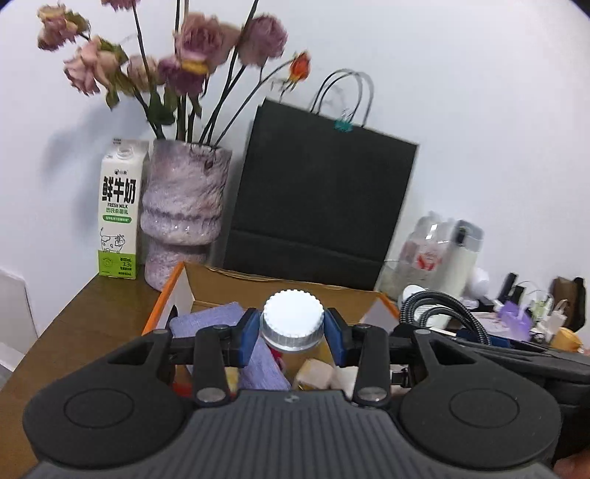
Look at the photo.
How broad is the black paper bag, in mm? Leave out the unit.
249
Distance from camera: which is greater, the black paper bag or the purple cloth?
black paper bag
